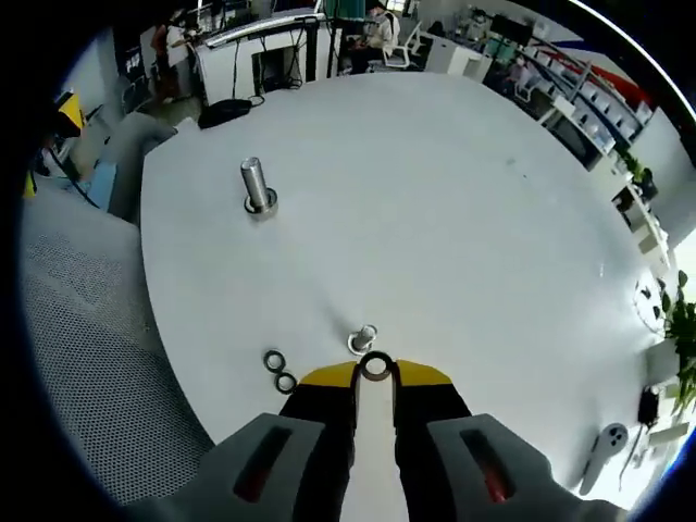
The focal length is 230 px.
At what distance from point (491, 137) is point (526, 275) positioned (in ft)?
1.100

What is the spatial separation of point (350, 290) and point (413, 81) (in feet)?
2.107

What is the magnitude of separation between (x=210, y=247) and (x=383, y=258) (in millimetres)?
179

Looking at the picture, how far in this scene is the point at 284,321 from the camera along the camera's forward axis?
0.591 ft

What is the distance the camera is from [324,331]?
0.596 ft

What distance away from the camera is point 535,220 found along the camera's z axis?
0.289m

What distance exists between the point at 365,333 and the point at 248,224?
17.1 centimetres

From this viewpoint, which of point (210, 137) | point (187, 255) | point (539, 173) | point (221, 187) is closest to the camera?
point (187, 255)

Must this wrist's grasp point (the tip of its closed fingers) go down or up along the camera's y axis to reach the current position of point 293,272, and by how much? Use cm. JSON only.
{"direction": "up", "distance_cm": 4.6}

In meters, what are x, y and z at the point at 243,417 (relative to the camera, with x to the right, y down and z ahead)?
(-0.099, 0.127, 0.137)

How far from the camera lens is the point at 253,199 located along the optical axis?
199 millimetres

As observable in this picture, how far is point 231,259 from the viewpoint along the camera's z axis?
0.198m

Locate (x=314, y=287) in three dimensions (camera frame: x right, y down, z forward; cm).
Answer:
(-4.3, 2.3, 19.7)

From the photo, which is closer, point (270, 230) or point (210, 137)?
point (270, 230)

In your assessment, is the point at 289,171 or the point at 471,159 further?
the point at 471,159

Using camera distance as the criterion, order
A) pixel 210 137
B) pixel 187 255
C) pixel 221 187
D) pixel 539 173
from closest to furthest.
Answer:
pixel 187 255, pixel 221 187, pixel 210 137, pixel 539 173

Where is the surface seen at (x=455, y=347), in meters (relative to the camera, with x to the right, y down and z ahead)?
(0.083, 0.078, 0.188)

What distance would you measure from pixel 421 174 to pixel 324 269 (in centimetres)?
18.4

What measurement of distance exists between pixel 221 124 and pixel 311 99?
181 mm

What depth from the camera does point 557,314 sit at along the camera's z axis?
21.8 centimetres

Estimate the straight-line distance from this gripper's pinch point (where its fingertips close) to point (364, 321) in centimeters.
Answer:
6.3

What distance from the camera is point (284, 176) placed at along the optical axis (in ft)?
0.831

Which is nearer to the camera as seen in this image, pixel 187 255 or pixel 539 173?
pixel 187 255

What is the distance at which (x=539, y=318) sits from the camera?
212mm

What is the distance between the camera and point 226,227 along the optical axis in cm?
21.3

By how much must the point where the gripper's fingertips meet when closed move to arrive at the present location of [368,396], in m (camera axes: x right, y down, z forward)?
(-0.008, 0.052, 0.033)

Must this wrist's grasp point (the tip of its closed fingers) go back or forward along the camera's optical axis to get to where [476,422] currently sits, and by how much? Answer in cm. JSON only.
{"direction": "back", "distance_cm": 7.4}
